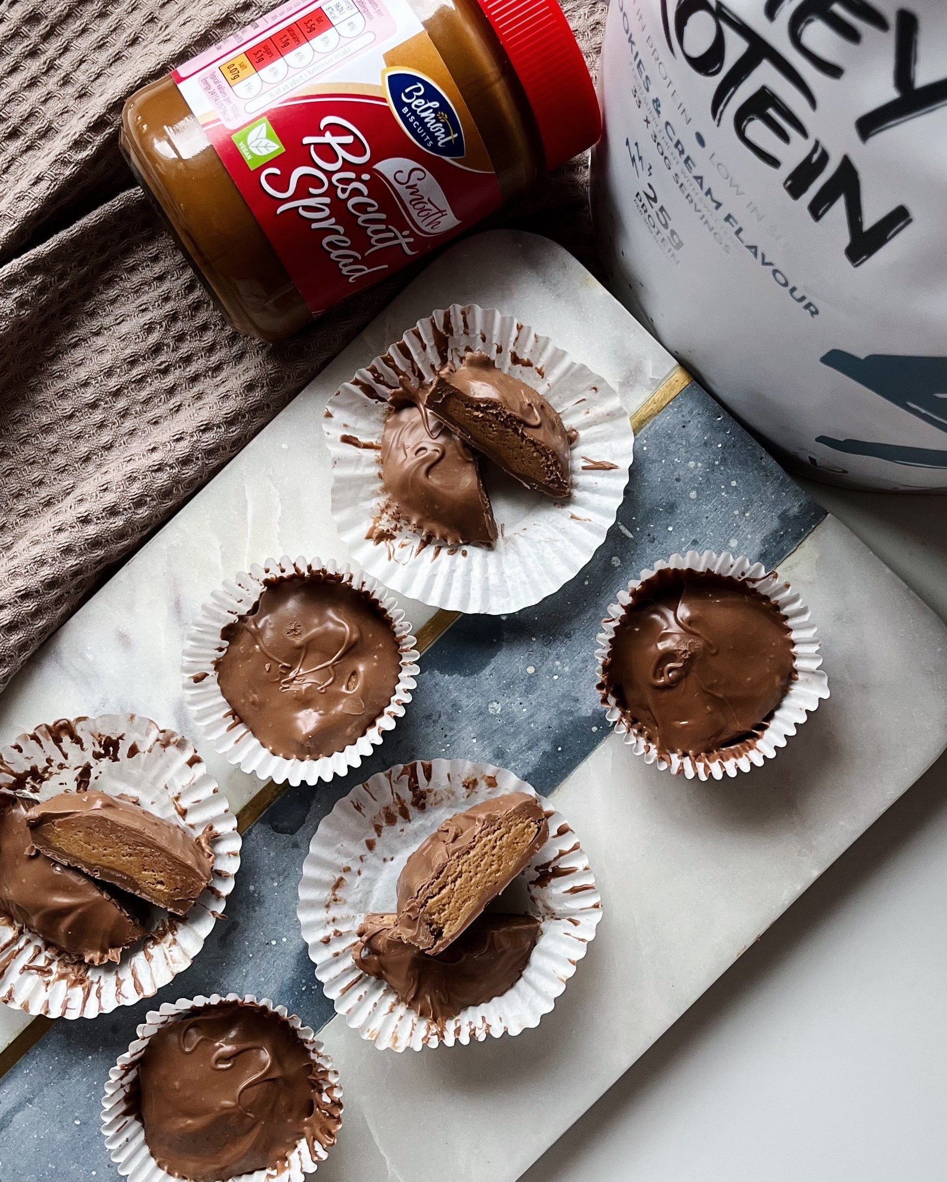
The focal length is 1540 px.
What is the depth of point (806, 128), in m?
0.371
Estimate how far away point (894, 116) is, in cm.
35.6
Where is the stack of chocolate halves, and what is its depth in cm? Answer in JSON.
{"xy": [454, 912], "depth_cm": 47.3}
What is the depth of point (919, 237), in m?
0.367
